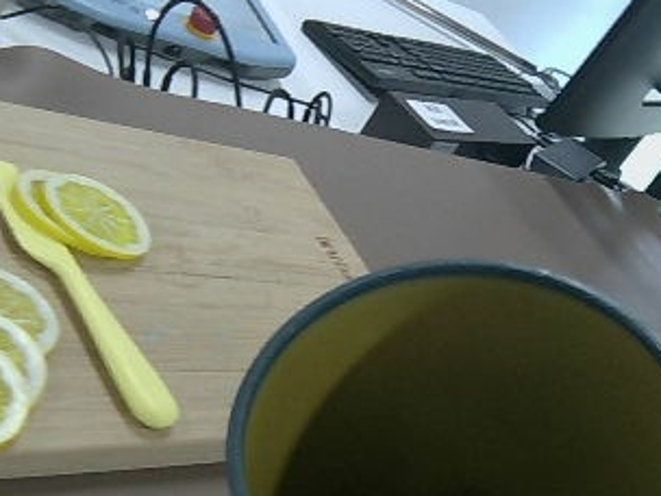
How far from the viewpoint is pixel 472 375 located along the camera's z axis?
0.613 feet

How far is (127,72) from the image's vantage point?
923 millimetres

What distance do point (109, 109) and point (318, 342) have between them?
50.9 centimetres

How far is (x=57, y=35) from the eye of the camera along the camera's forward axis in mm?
916

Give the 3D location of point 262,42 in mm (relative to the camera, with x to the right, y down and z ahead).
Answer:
(-70, -215, 1088)

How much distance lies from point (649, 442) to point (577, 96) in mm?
919

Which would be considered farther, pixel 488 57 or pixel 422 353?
pixel 488 57

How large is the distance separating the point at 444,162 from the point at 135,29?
0.310 m

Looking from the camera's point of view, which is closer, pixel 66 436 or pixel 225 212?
pixel 66 436

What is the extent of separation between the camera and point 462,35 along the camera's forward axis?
165.6 cm

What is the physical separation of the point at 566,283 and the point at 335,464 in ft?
0.192

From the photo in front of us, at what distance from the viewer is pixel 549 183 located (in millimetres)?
1014

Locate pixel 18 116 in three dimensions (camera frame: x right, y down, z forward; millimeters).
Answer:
(-167, -71, 575)

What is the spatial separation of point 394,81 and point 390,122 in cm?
18.0

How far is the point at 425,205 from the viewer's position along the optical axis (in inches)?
31.94

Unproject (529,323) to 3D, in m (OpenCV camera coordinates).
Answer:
(0.035, 0.013, 0.175)

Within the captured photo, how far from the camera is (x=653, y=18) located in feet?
3.284

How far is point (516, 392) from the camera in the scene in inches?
7.31

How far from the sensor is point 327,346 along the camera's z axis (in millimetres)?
174

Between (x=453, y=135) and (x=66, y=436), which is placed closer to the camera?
(x=66, y=436)

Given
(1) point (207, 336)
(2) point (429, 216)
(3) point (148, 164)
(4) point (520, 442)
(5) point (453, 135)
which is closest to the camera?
(4) point (520, 442)

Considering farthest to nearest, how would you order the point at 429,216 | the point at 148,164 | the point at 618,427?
the point at 429,216 > the point at 148,164 > the point at 618,427

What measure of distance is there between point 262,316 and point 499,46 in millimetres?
1218
